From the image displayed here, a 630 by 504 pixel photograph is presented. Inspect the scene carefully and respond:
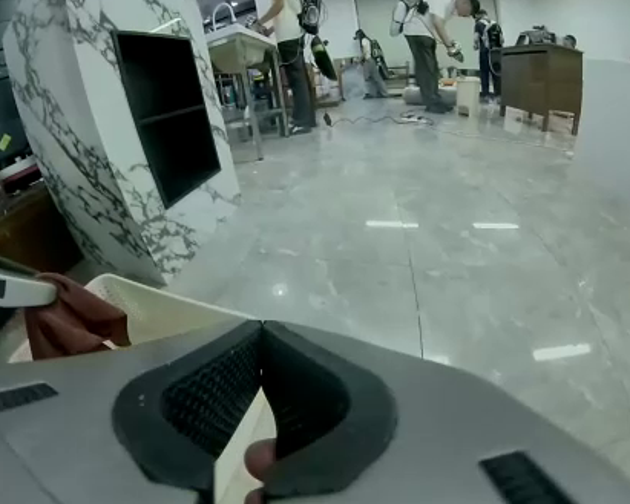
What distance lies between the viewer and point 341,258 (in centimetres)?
57.0

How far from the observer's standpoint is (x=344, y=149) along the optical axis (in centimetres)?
131.7

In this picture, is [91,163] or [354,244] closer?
[91,163]

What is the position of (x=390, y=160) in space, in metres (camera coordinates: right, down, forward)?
(0.383, -0.436, 1.096)

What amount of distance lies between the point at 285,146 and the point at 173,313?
4.755 feet

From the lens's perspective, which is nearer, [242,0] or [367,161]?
[367,161]

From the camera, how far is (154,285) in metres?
0.50

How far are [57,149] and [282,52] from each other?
1822 millimetres

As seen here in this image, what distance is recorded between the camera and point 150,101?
35.9 cm

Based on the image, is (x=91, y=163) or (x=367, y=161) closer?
(x=91, y=163)

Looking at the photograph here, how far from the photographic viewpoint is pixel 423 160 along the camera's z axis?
1.07m

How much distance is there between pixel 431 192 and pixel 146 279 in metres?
0.94

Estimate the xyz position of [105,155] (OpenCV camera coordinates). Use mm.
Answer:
(-381, -166, 293)

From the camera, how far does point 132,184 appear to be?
363mm

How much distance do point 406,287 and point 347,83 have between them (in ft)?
16.90

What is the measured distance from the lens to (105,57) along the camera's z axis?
222 millimetres

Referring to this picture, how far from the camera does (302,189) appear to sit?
0.90m

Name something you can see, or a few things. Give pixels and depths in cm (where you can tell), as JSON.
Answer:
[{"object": "towel", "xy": [77, 319]}, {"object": "basket", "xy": [166, 313], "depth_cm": 31.7}]
